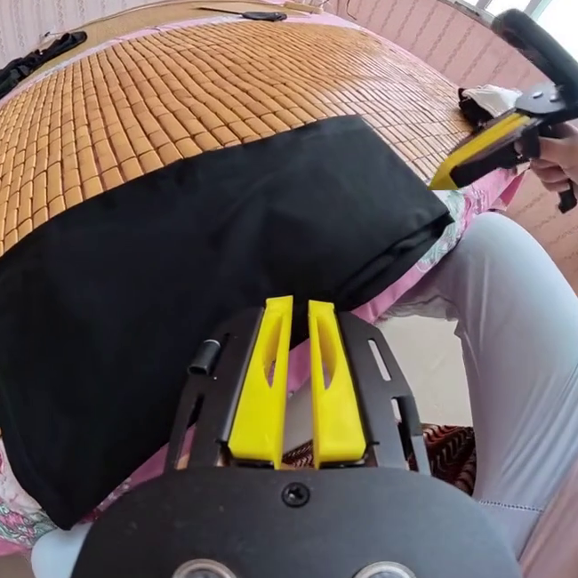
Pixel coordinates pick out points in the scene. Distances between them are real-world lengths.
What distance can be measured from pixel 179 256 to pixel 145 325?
6.2 centimetres

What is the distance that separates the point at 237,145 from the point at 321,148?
3.87 inches

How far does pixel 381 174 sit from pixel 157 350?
29.8cm

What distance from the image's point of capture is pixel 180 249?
7.74 inches

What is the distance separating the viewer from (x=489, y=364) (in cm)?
21.3

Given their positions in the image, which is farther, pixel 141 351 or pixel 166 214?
pixel 166 214

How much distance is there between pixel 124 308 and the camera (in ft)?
0.54

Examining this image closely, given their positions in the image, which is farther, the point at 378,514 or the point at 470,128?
the point at 470,128

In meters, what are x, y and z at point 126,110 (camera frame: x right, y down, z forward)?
(-0.248, -0.269, 0.276)

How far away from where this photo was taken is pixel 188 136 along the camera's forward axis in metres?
0.26

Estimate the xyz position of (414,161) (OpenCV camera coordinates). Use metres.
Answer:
(0.186, -0.195, 0.320)

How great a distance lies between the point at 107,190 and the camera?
21.1 cm

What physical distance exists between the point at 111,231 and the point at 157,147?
0.13 meters

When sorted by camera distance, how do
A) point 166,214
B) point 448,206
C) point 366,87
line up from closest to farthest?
point 166,214 < point 448,206 < point 366,87

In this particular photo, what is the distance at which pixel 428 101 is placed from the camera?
446 millimetres

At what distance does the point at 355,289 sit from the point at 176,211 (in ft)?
0.58

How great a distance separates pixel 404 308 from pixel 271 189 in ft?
1.30

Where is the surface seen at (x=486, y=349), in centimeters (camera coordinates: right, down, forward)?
(22.3, 6.6, 22.3)

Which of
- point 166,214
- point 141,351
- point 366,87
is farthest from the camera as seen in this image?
point 366,87

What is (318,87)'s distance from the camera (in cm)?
35.7

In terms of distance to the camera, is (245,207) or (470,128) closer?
(245,207)

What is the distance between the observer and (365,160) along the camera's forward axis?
0.28 meters

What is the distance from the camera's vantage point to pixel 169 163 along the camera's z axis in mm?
238
